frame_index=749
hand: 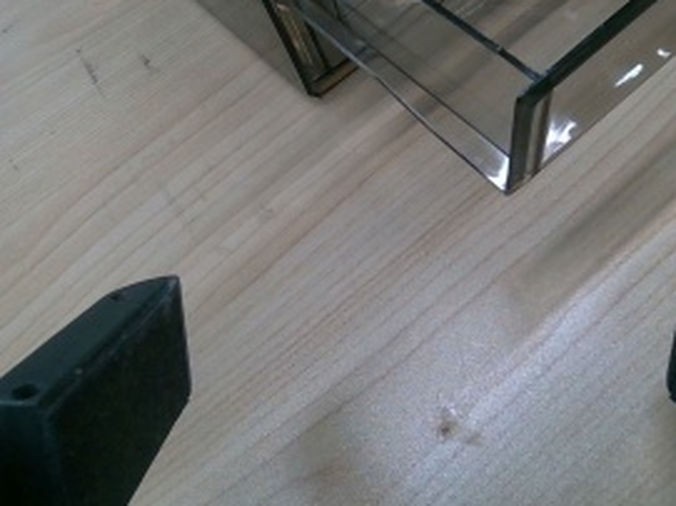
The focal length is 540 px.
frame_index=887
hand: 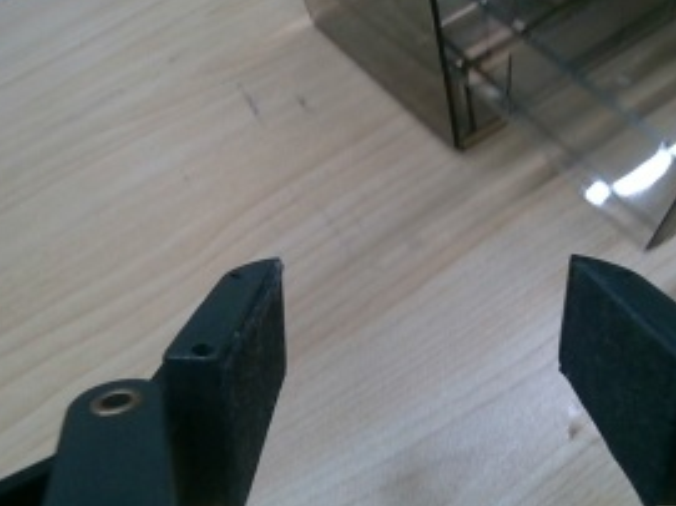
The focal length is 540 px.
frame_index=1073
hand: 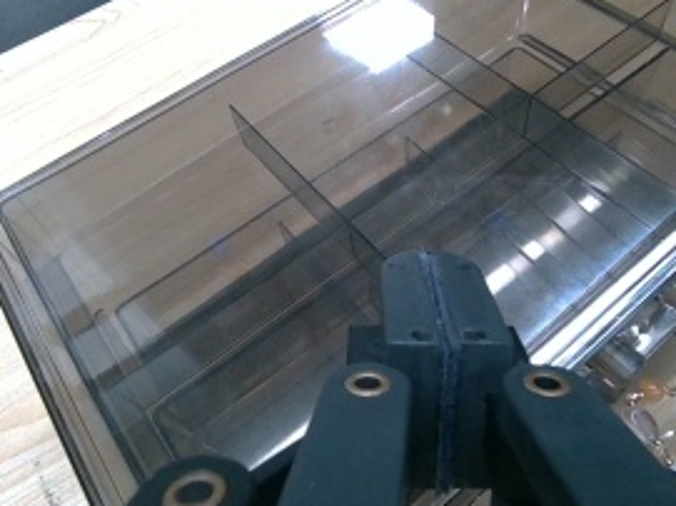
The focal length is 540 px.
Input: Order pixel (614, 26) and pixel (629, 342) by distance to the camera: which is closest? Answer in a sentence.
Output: Pretty sure it's pixel (629, 342).
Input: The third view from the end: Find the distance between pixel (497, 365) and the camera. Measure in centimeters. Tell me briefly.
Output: Depth: 11.9 cm.
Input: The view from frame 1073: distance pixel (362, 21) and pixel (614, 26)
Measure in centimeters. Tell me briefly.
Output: About 9.7 cm, straight-line.
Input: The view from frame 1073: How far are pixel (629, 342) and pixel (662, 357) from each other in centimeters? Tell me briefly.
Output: approx 10.5 cm
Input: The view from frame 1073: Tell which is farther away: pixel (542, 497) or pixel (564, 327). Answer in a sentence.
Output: That's pixel (564, 327).
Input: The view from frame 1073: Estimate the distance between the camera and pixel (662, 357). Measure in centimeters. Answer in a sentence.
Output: The camera is 20.4 cm from pixel (662, 357).
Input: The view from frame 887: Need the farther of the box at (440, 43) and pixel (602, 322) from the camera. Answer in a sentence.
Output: That would be the box at (440, 43).
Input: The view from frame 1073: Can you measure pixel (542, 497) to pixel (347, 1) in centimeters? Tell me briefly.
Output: Roughly 16.9 cm in a straight line.
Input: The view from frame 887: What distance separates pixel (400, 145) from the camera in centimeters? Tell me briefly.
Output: Estimated at 21.9 cm.
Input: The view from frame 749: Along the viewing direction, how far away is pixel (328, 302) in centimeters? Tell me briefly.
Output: Looks like 14.1 cm.
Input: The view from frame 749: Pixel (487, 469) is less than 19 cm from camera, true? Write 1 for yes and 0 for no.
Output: 1
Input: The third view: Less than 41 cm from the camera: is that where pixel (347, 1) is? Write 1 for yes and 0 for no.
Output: 1
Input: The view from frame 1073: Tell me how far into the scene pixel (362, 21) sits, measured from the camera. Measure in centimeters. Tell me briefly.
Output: About 18.6 cm from the camera.
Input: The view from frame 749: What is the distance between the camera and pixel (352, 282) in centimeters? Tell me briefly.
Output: Somewhere near 14.1 cm.
